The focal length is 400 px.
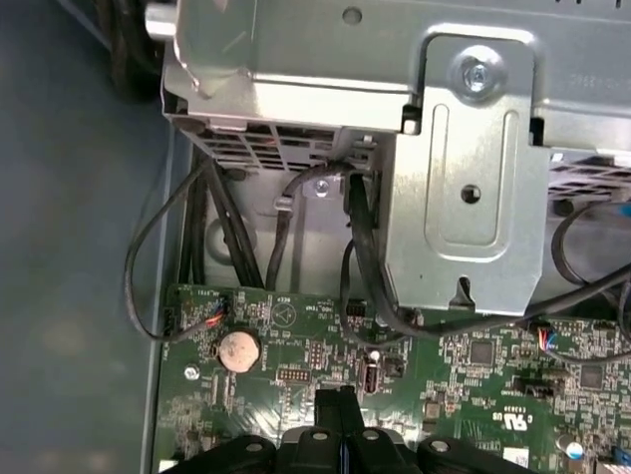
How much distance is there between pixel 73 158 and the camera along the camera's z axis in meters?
0.116

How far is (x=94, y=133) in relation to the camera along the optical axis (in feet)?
0.415

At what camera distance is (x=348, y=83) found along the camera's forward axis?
0.398 ft

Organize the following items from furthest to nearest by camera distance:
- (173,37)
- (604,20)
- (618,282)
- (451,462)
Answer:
(618,282), (604,20), (451,462), (173,37)

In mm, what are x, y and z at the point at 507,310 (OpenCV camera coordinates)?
(59, 23, 120)

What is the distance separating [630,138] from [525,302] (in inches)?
2.44

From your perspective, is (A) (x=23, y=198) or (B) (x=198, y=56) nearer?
(B) (x=198, y=56)

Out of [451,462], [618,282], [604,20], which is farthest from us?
[618,282]

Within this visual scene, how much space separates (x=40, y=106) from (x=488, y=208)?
127 millimetres

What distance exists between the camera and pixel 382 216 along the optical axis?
12.9 centimetres

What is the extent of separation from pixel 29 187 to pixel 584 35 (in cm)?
16.4

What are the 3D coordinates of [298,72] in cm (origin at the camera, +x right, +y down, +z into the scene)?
(-0.5, -5.0, 12.1)

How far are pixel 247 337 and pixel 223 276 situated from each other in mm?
40

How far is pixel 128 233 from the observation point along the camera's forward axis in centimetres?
15.8

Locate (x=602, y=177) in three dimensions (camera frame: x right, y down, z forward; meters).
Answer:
(0.115, -0.024, 0.157)

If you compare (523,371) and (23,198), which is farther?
(523,371)

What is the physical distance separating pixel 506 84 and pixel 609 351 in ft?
0.533

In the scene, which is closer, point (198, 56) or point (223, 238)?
point (198, 56)

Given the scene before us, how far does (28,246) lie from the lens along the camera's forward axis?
0.323 ft

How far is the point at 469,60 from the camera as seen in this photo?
12.1cm

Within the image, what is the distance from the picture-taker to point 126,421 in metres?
0.170

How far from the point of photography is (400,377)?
0.200m
